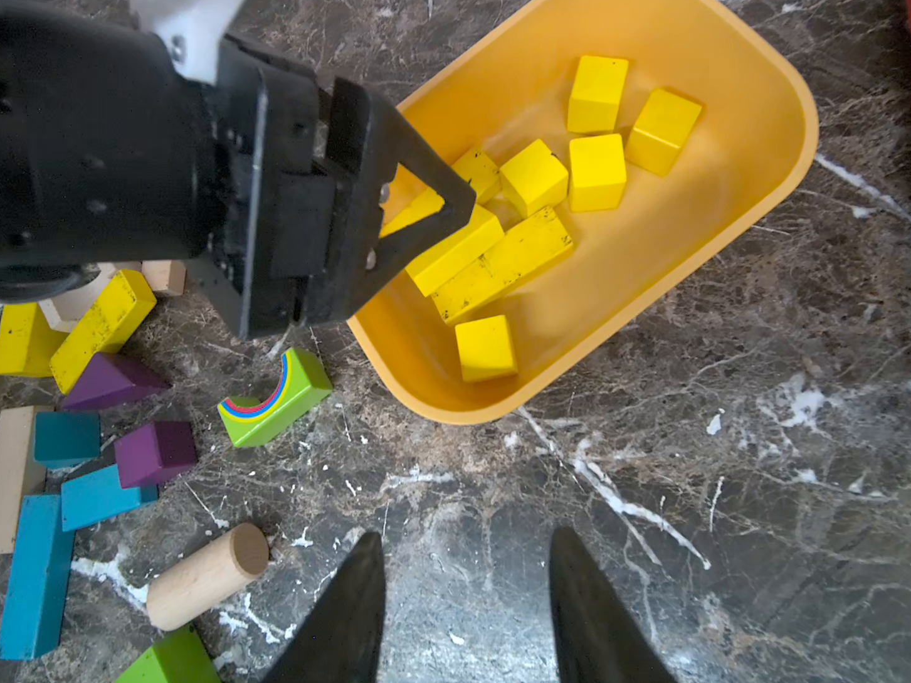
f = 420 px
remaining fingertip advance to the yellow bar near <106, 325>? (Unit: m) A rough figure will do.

0.19

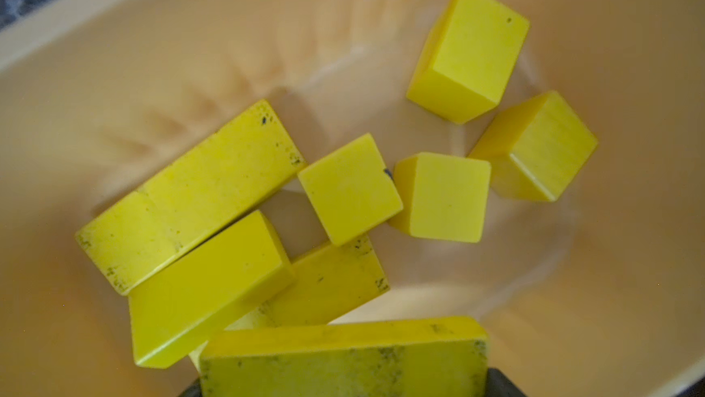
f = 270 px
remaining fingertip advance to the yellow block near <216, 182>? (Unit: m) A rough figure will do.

0.04

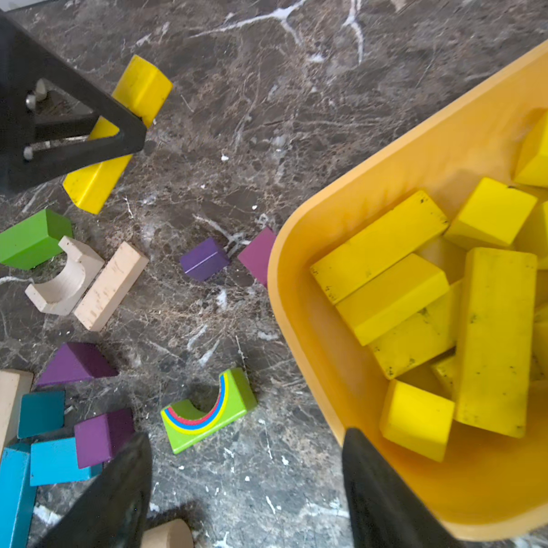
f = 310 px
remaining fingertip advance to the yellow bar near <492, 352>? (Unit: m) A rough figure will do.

0.07

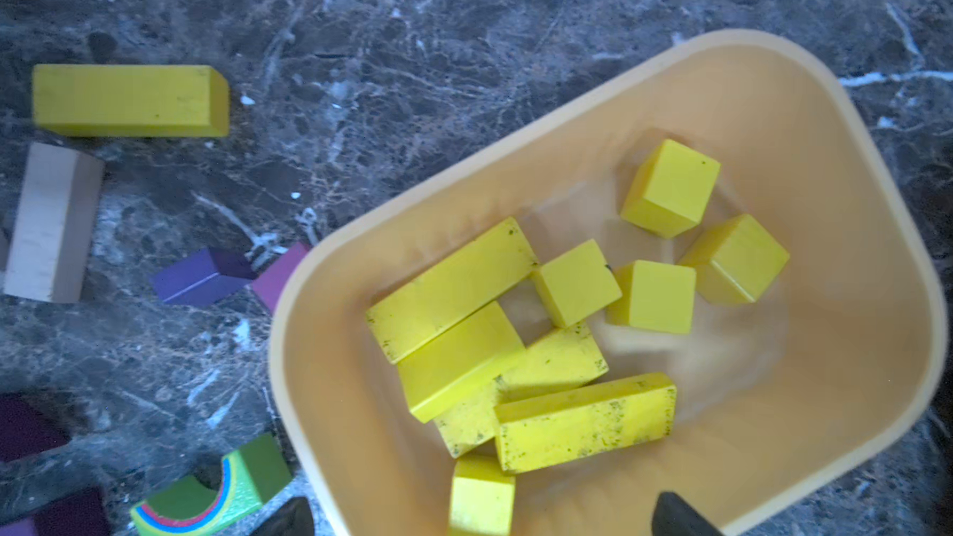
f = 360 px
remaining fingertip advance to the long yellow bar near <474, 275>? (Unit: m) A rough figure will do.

0.11

